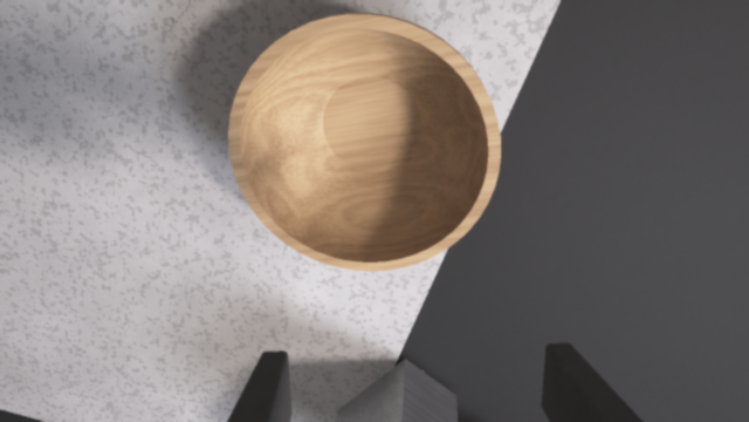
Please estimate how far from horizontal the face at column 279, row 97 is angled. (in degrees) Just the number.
51
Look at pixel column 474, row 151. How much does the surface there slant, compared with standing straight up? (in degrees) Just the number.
24
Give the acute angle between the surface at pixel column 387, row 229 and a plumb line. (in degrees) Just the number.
30
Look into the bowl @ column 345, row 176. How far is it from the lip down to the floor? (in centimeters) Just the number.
3.4
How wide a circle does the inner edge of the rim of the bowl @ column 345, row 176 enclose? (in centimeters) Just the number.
8.6
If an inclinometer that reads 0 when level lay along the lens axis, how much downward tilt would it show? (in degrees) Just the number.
61
